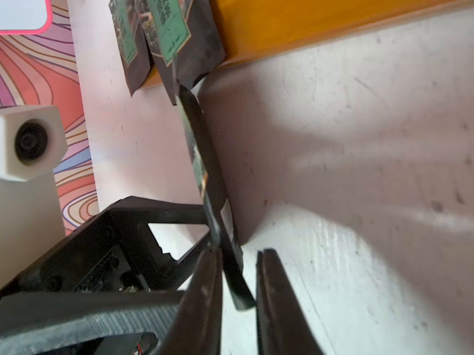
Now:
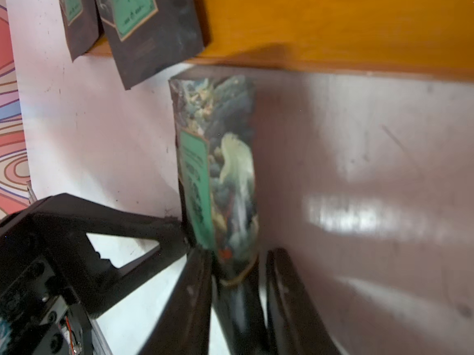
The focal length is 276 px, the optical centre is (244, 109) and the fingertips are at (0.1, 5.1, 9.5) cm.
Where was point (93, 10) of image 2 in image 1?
[145, 49]
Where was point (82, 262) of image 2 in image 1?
[148, 250]
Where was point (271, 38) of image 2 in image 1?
[267, 33]
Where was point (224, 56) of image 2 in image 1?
[239, 56]
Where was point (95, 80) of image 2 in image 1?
[149, 108]
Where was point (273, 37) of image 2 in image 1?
[268, 32]
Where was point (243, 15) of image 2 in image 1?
[247, 22]
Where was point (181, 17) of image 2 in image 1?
[207, 36]
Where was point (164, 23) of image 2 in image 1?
[196, 44]
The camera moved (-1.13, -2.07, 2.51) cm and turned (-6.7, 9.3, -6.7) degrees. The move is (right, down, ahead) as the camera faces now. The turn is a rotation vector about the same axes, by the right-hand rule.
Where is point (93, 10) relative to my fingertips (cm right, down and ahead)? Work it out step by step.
In image 1: (145, 49)
Lens distortion: small, but non-square pixels can throw off triangulation
Depth by eye ~ 15.7 cm
Right of the camera ~ -8.6 cm
Down from the camera ~ -5.2 cm
From the fingertips = (right, down, depth) - fingertips = (-8.6, -5.2, 15.7) - (0.1, 5.1, 9.5) = (-8.7, -10.3, 6.2) cm
Would closing now pinch that exact spot? no
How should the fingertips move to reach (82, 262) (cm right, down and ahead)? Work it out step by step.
In image 1: (148, 250)
Lens distortion: small
With the camera's turn undone = (148, 250) rotated by (6.7, -9.3, 6.7) degrees = (86, 206)
Disparity in y = 206 - 262 = -56 px
Pixels from centre = 206 - 109 = 97 px
Depth = (focal length * move down - pixels from centre * move ahead) / disparity = (276 * (-2.07) - 97 * 2.51) / (-56) = (-571.32 - 243.47) / (-56) = -814.79 / (-56) = 14.5 cm
Right of the camera ~ -8.5 cm
Down from the camera ~ 7.5 cm
From the fingertips = (right, down, depth) - fingertips = (-8.5, 7.5, 14.5) - (0.1, 5.1, 9.5) = (-8.6, 2.4, 5.0) cm
Would closing now pinch that exact spot? no
